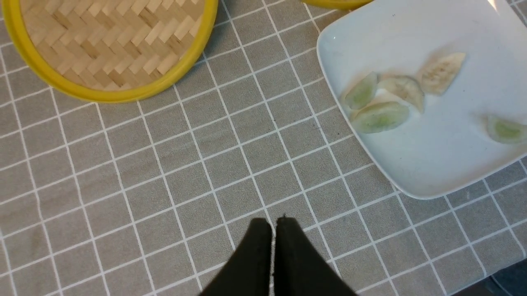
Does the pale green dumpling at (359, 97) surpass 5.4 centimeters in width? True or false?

False

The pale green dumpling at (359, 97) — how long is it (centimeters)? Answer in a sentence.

The span of the pale green dumpling at (359, 97) along its longest direction is 4.5 centimeters.

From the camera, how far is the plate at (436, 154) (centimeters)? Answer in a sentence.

The distance between the camera and the plate at (436, 154) comes out to 41.4 centimeters.

